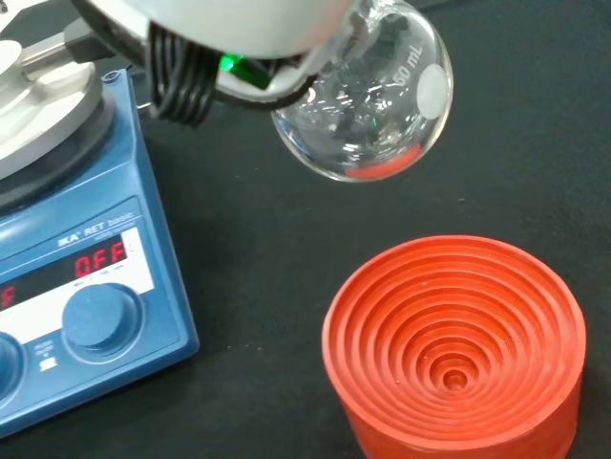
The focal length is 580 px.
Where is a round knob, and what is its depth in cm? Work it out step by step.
Location: (102, 315)
Opposite edges: (102, 285), (102, 360)
Span in pixels = 360 - 285 = 75 px
True span ≈ 3.7 cm
Depth = focal length × true span / span in pixels = 580 × 3.7 / 75 = 28.6 cm
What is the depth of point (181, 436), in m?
0.29
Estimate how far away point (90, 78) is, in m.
0.37
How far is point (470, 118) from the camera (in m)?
0.40
